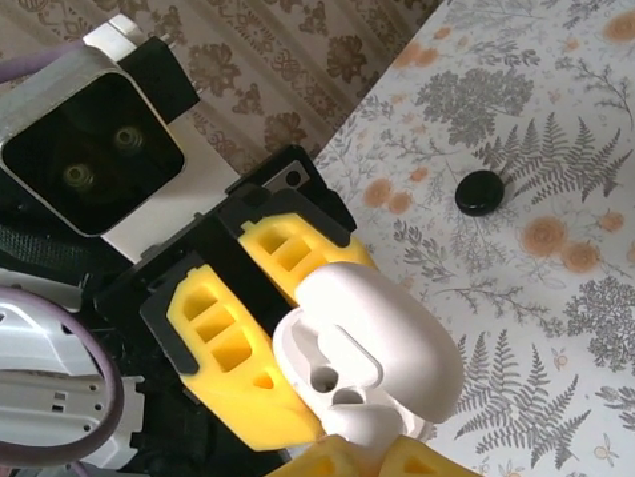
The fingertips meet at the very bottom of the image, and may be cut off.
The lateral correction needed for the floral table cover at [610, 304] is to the right.
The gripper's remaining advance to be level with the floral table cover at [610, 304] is 29 centimeters.
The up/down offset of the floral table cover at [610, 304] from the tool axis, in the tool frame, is 12 centimeters down.
